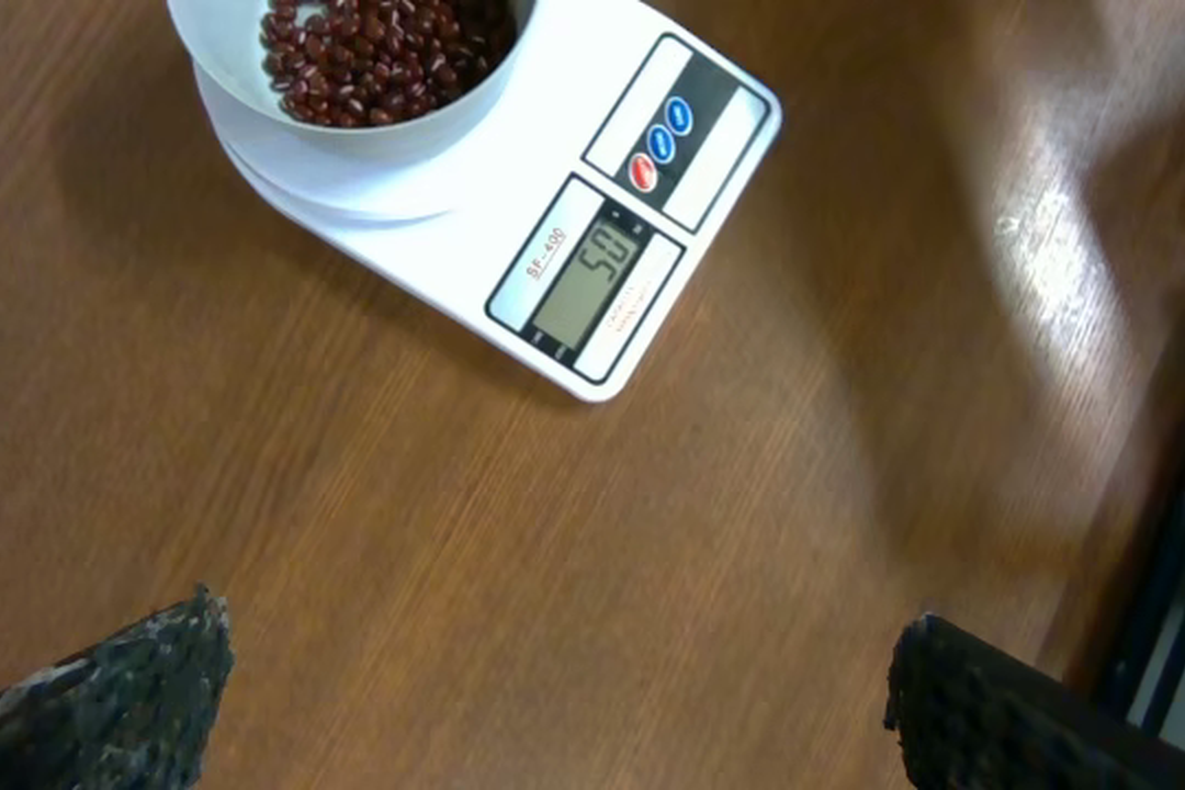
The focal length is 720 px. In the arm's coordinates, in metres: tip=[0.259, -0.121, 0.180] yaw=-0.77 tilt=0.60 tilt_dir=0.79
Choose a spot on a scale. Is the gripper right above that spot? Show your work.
Scale: pixel (543, 231)
Where the gripper would land: (565, 551)
Gap right in the image ≈ -0.011 m
Gap up in the image ≈ 0.125 m
Image right, in the arm's axes = (cos(yaw), sin(yaw)) = (cos(-0.77), sin(-0.77)) = (0.718, -0.696)
Image up, in the arm's axes = (-sin(yaw), cos(yaw)) = (0.696, 0.718)
Move = gap right × image right + gap up × image up = -0.011 × (0.718, -0.696) + 0.125 × (0.696, 0.718) = (0.079, 0.097) m
Target = tip + move = (0.259, -0.121) + (0.079, 0.097) = (0.338, -0.024) m
Distance to move = √(0.079² + 0.097²) = 0.125 m
Lined up (within 0.02 m)? 0.125 ≥ 0.02, so no
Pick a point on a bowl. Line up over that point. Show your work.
Bowl: pixel (222, 55)
Where the gripper would land: (565, 551)
Gap right in the image ≈ -0.116 m
Gap up in the image ≈ 0.166 m
Image right, in the arm's axes = (cos(yaw), sin(yaw)) = (cos(-0.77), sin(-0.77)) = (0.718, -0.696)
Image up, in the arm's axes = (-sin(yaw), cos(yaw)) = (0.696, 0.718)
Move = gap right × image right + gap up × image up = -0.116 × (0.718, -0.696) + 0.166 × (0.696, 0.718) = (0.032, 0.200) m
Target = tip + move = (0.259, -0.121) + (0.032, 0.200) = (0.291, 0.079) m
Distance to move = √(0.032² + 0.200²) = 0.203 m
Lined up to begin with (within 0.02 m)? 0.203 ≥ 0.02, so no
